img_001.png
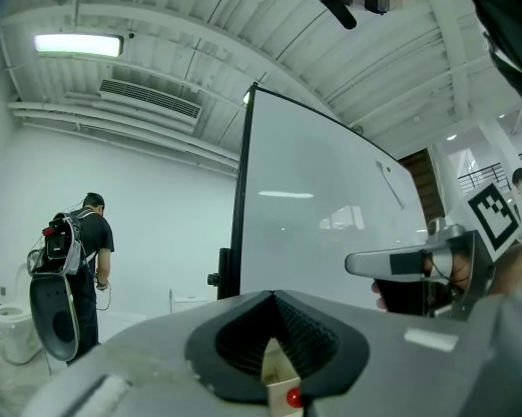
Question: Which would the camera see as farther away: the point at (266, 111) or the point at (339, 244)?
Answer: Given the point at (266, 111) and the point at (339, 244), the farther one from the lens is the point at (266, 111).

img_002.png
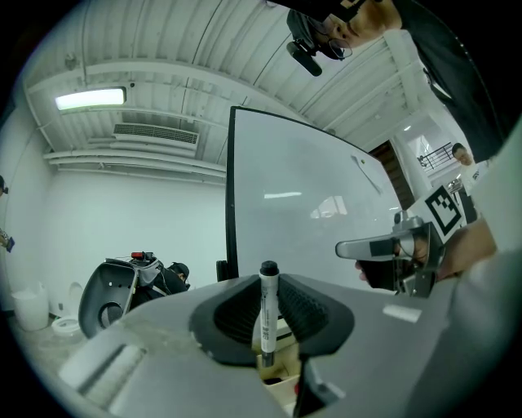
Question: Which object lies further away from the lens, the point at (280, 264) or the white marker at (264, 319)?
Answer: Depth comparison of the point at (280, 264) and the white marker at (264, 319): the farther is the point at (280, 264).

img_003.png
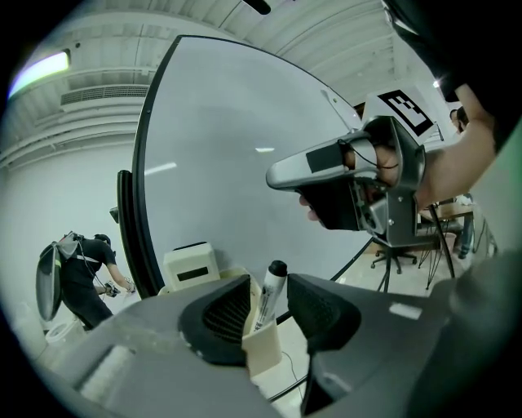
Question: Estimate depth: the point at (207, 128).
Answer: The camera is separated from the point at (207, 128) by 18.3 centimetres.

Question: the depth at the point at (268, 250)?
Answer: The distance from the camera to the point at (268, 250) is 21.3 centimetres.

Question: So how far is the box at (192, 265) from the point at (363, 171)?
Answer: The point at (363, 171) lies at a distance from the box at (192, 265) of about 17.6 centimetres.

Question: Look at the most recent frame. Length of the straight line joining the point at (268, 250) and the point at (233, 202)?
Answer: A string stretched from the point at (268, 250) to the point at (233, 202) would measure 10.3 centimetres.

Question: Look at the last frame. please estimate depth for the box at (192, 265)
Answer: Relative to the camera, the box at (192, 265) sits at a depth of 10.4 centimetres.

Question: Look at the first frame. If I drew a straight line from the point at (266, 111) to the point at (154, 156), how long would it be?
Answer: A string stretched from the point at (266, 111) to the point at (154, 156) would measure 210.0 centimetres.

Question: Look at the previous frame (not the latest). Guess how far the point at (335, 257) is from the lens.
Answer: The distance between the camera and the point at (335, 257) comes out to 30.6 centimetres.

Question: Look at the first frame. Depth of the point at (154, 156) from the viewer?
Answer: The distance between the camera and the point at (154, 156) comes out to 183.4 centimetres.

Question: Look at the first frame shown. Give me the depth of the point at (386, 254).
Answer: The distance from the camera to the point at (386, 254) is 11.5 centimetres.

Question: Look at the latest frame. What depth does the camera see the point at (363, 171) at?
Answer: The camera sees the point at (363, 171) at a depth of 8.2 centimetres.

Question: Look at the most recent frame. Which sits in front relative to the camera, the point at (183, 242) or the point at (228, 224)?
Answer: Of the point at (183, 242) and the point at (228, 224), the camera is closer to the point at (183, 242).

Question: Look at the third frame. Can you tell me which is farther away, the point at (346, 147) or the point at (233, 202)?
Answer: Between the point at (346, 147) and the point at (233, 202), the one lying at greater depth is the point at (233, 202).

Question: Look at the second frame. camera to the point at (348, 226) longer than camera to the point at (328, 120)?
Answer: no

